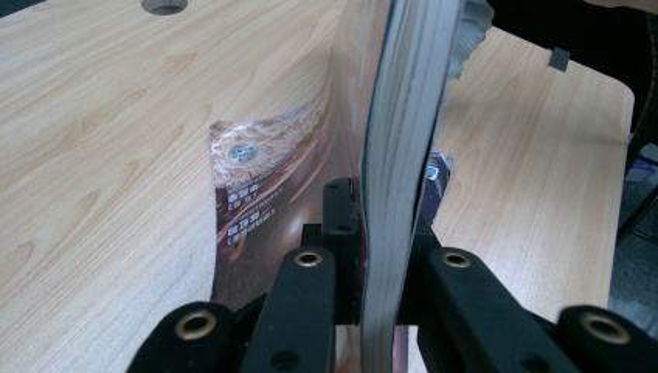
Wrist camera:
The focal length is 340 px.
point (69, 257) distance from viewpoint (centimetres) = 22.2
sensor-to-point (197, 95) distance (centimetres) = 31.4
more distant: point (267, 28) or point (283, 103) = point (267, 28)
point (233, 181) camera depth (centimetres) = 26.5
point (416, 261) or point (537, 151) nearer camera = point (416, 261)
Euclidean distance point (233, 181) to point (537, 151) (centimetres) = 28.8
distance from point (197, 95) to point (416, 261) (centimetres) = 29.4
